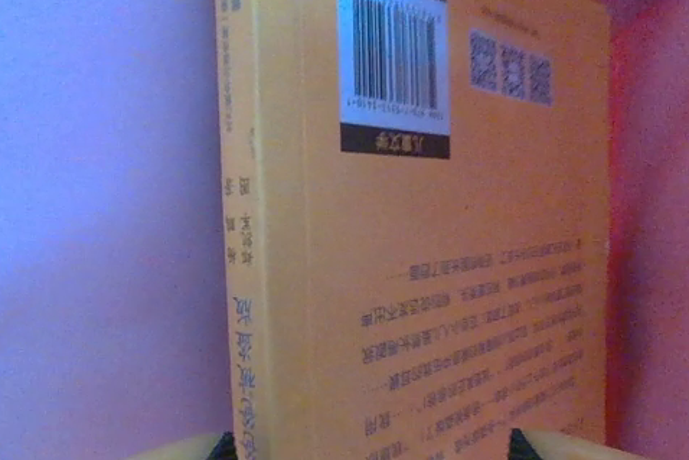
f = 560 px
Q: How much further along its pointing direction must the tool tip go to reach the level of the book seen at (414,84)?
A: 6 centimeters.
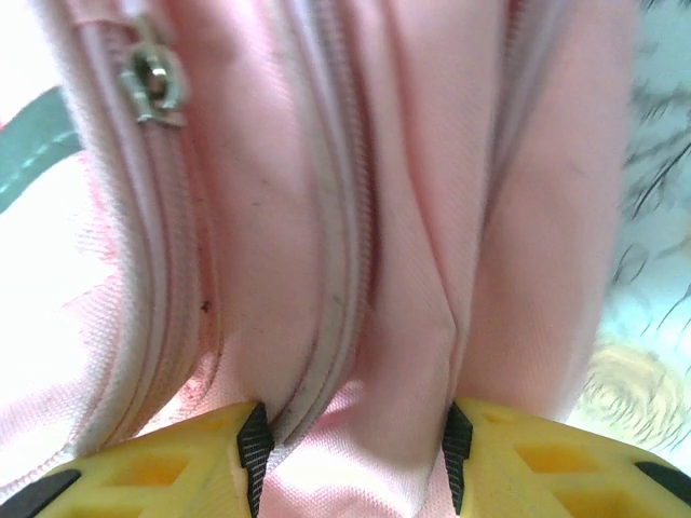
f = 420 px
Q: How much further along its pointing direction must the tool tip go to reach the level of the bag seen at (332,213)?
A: 2 centimeters.
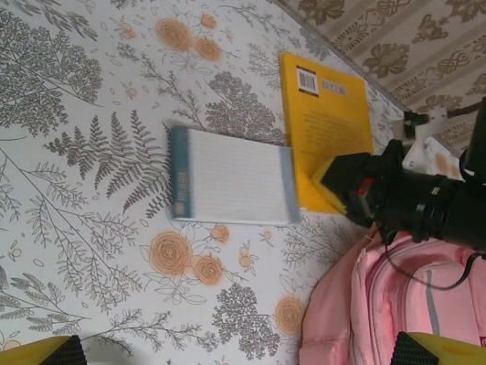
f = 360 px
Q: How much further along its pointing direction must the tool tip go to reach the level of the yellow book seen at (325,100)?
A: 43 centimeters.
